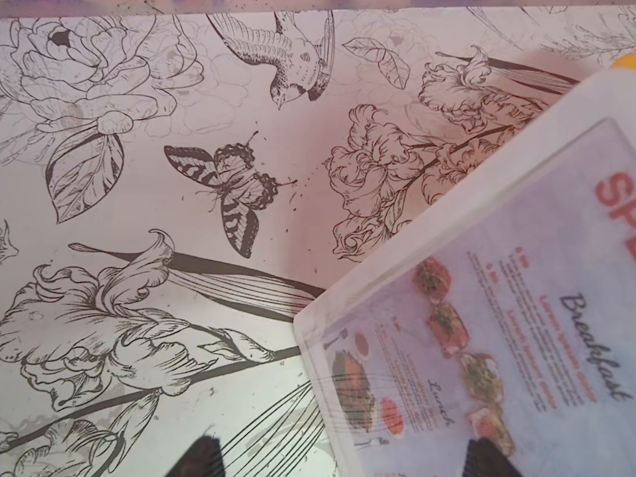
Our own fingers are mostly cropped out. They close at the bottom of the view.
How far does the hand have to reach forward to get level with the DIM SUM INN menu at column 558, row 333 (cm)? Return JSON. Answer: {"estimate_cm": 2.7}
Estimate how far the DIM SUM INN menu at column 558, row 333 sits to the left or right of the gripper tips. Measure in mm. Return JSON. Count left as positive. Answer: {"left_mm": -60}
